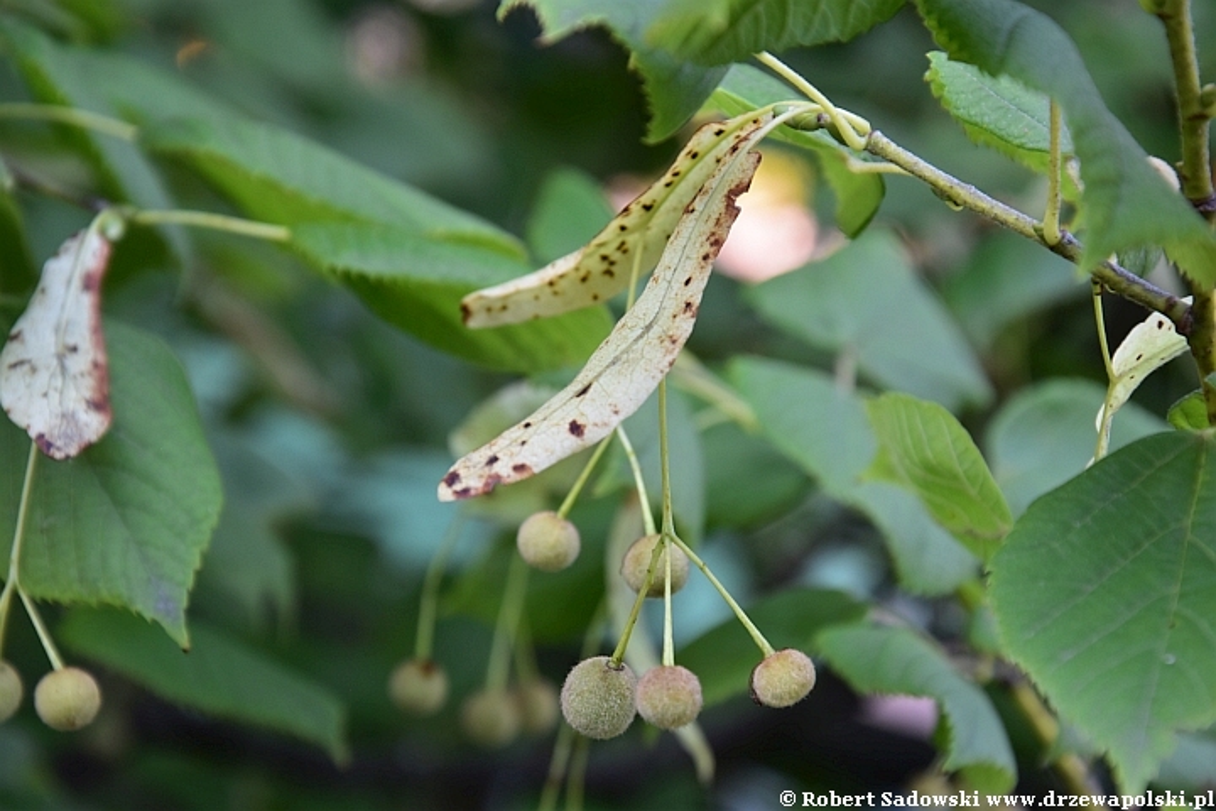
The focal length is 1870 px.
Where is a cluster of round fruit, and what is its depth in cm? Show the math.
Pixel: (662, 685)
Opposite edges: (517, 546), (791, 705)
Size in pixels = sqrt((791 - 517)^2 + (705 - 546)^2) = 317 px
Real size: about 3.3 cm
Depth = focal length * real size / size in pixels = 1870 * 3.3 / 317 = 19.5 cm
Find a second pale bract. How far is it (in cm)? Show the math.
Pixel: (622, 345)
Opposite edges: (450, 500), (764, 119)
Size in pixels = sqrt((764 - 450)^2 + (500 - 119)^2) = 494 px
Real size: about 5.1 cm
Depth = focal length * real size / size in pixels = 1870 * 5.1 / 494 = 19.3 cm
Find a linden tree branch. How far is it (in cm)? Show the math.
Pixel: (1031, 232)
Opposite edges: (868, 137), (1189, 320)
Size in pixels = sqrt((1189 - 868)^2 + (320 - 137)^2) = 369 px
Real size: about 3.8 cm
Depth = focal length * real size / size in pixels = 1870 * 3.8 / 369 = 19.3 cm
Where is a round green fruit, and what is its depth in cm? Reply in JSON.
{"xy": [600, 698], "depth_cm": 19.5}
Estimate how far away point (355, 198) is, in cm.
28.4
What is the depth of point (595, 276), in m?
0.213
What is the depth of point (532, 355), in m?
0.265
